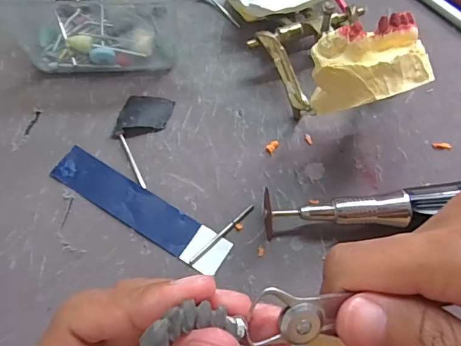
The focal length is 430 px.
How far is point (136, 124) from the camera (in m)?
0.241
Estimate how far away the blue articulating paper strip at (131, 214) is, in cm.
22.5
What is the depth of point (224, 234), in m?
0.219
